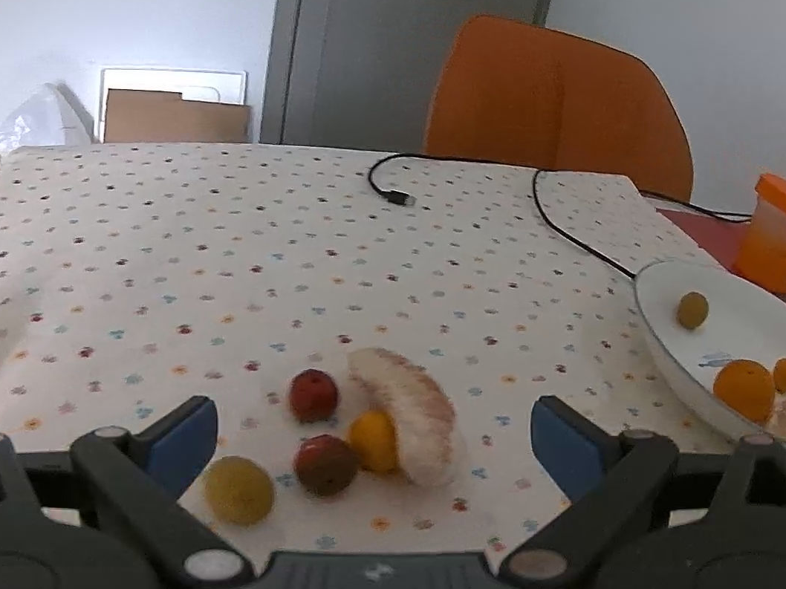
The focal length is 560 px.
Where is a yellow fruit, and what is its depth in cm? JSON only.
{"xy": [372, 434], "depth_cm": 23.1}
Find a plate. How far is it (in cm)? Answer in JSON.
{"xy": [752, 324], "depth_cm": 37.9}
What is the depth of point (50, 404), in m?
0.23
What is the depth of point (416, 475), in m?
0.20
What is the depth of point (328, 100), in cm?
168.9
